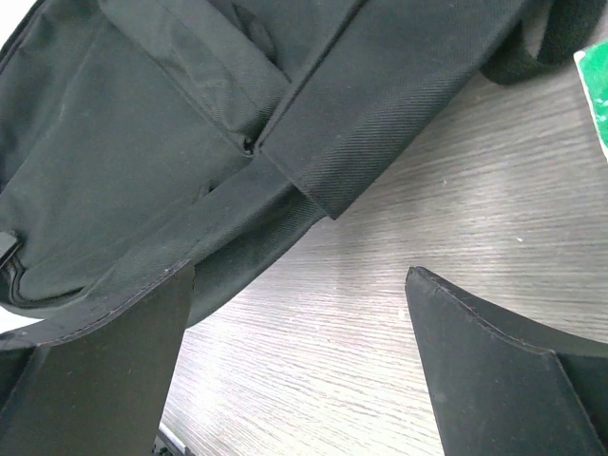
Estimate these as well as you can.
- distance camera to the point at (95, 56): 295 mm
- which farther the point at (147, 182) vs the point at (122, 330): the point at (147, 182)
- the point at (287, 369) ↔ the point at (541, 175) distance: 235 mm
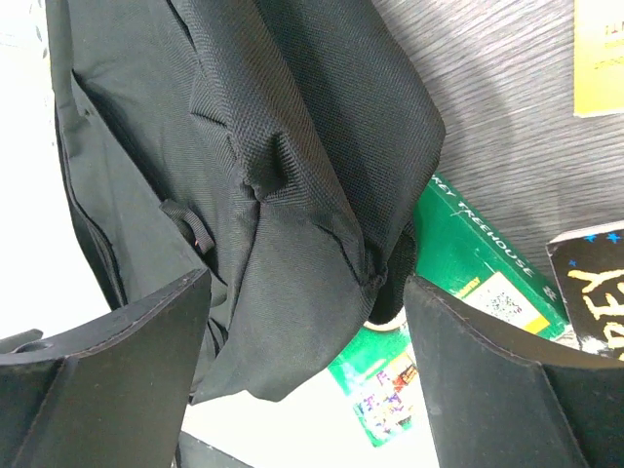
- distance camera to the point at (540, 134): 166 mm
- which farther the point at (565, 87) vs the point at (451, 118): the point at (451, 118)
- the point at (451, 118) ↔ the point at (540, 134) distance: 42 mm
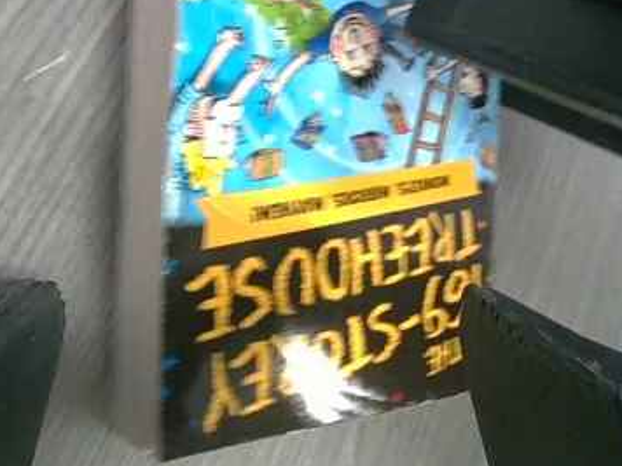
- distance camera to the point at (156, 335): 148 mm
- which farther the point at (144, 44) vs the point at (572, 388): the point at (144, 44)
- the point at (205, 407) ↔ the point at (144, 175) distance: 54 mm
